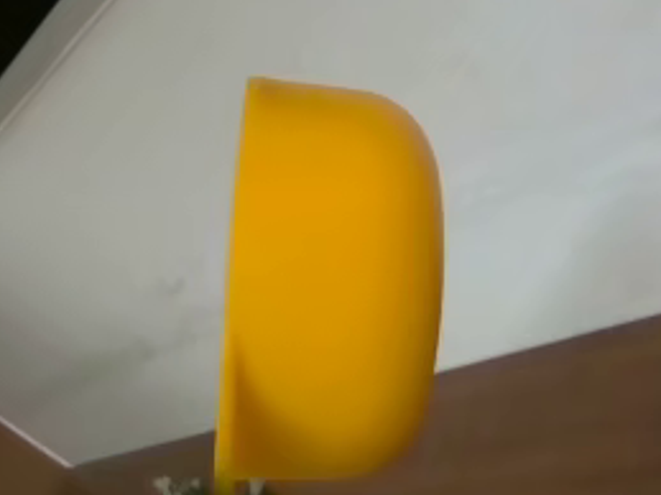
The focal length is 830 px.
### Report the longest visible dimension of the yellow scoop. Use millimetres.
50

